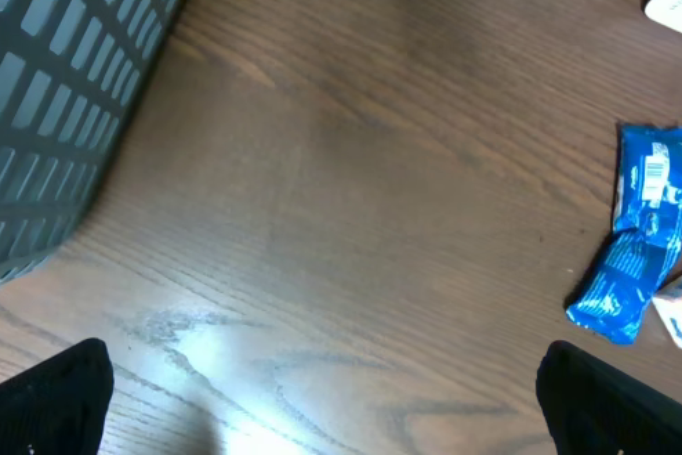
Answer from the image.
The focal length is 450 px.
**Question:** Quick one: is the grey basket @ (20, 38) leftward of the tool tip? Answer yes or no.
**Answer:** yes

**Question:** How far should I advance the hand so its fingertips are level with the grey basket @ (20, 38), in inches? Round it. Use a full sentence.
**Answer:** The gripper's remaining advance to be level with the grey basket @ (20, 38) is 5 in.

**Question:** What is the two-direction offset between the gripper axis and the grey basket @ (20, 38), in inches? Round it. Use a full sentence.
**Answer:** In gripper coordinates, pointing the fingers straight at the grey basket @ (20, 38) calls for a shift of 5 in left and 2 in up.

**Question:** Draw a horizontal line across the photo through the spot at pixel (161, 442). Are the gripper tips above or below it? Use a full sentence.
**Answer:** In the photo, the gripper tips are above the spot at pixel (161, 442).

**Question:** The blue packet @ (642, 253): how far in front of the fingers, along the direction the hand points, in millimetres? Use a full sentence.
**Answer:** Along the tool axis, the blue packet @ (642, 253) sits beyond the tool tip by 245 mm.

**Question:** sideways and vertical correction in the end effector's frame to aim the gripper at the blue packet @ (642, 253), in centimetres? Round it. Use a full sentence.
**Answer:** The in-plane displacement from the gripper axis to the blue packet @ (642, 253) amounts to 27 cm right and 13 cm down.

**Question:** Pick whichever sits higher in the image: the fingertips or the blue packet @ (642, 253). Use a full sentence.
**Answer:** The blue packet @ (642, 253) is higher in the image.

